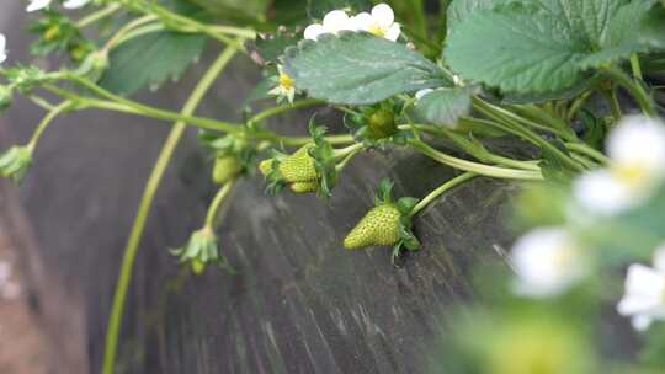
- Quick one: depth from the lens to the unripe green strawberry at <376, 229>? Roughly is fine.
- approx. 17 in
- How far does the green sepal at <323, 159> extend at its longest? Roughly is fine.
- approx. 1 in
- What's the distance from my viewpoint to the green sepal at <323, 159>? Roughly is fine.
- approx. 18 in
